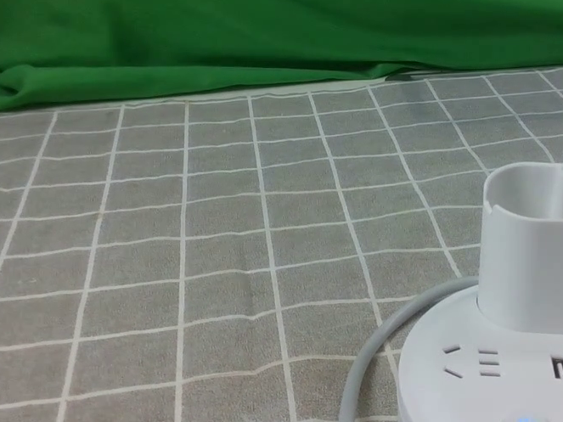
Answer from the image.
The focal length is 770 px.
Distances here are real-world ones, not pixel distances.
**Question:** Any idea how far pixel <79, 399> is from pixel <237, 34>? Use a full sentence.
**Answer:** The direct distance between pixel <79, 399> and pixel <237, 34> works out to 14.5 in.

**Question:** Does pixel <114, 258> or pixel <557, 349> sit farther from the camera? Use a full sentence.
**Answer:** As for pixel <114, 258> and pixel <557, 349>, the farther away is pixel <114, 258>.

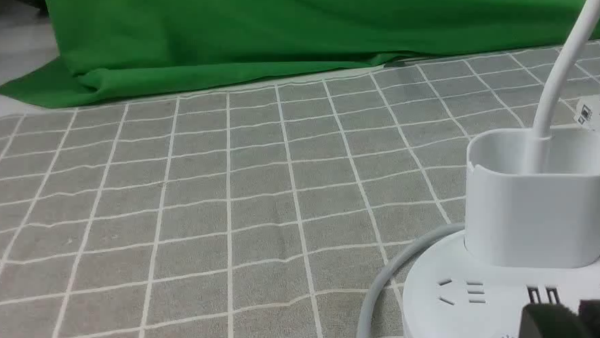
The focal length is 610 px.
**Question:** Any idea how far pixel <205, 240> is from pixel <539, 322>? Use a full sentence.
**Answer:** The direct distance between pixel <205, 240> and pixel <539, 322> works out to 12.4 in.

**Question:** Does pixel <205, 240> or pixel <248, 9> sit farther from the camera? Use a full sentence.
**Answer:** As for pixel <205, 240> and pixel <248, 9>, the farther away is pixel <248, 9>.

